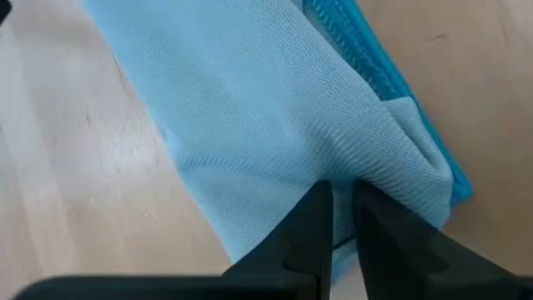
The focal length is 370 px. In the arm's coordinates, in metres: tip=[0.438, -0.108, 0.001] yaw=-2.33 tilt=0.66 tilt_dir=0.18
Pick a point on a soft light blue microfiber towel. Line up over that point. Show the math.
Soft light blue microfiber towel: pixel (274, 122)
Going straight down, the gripper lands at: (359, 202)
Error right in the picture ≈ -0.023 m
Error up in the picture ≈ 0.025 m
Picture right, in the arm's axes = (cos(yaw), sin(yaw)) = (cos(-2.33), sin(-2.33)) = (-0.688, -0.725)
Picture up, in the arm's axes = (-sin(yaw), cos(yaw)) = (0.725, -0.688)
Move = error right × picture right + error up × picture up = -0.023 × (-0.688, -0.725) + 0.025 × (0.725, -0.688) = (0.034, -0.001) m
Goal = tip + move = (0.438, -0.108) + (0.034, -0.001) = (0.472, -0.109) m
Length of the move = √(0.034² + (-0.001)²) = 0.034 m
Lined up before the move (within 0.02 m)? 0.034 ≥ 0.02, so no
